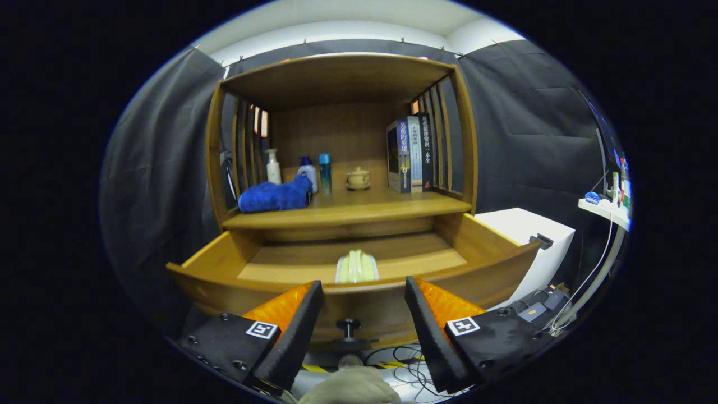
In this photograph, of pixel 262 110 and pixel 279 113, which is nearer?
pixel 262 110

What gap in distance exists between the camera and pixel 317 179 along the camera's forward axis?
64.9cm

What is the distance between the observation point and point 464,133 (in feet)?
1.094

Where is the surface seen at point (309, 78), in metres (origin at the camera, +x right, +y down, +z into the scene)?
(-0.145, -0.395, 0.345)

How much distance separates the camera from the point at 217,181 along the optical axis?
30.0cm

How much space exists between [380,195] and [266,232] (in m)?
0.356

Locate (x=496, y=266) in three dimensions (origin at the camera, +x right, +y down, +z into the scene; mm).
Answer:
(159, 79, 169)

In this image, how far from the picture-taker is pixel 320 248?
0.464 m

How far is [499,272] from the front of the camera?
0.175m

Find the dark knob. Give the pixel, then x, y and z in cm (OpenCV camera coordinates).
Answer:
[348,325], at (-1.8, 14.6, 16.3)

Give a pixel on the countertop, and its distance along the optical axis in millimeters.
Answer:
(348, 213), 362 millimeters

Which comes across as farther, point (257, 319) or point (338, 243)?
point (338, 243)

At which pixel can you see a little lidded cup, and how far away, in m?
[358, 178], 0.598 m

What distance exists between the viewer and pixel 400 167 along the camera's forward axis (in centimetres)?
51.7

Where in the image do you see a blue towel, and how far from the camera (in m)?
(275, 196), 0.383 m

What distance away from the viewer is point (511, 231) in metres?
0.494

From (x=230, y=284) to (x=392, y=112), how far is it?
2.484 feet

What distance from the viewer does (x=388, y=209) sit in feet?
1.229

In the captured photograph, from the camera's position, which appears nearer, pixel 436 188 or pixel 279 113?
pixel 436 188

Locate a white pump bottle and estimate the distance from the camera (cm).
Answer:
[272,166], 55.4 cm

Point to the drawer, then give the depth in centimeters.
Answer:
(224, 258), 29.2 centimeters

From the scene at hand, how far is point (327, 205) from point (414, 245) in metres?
0.248

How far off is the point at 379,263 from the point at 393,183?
33.7cm
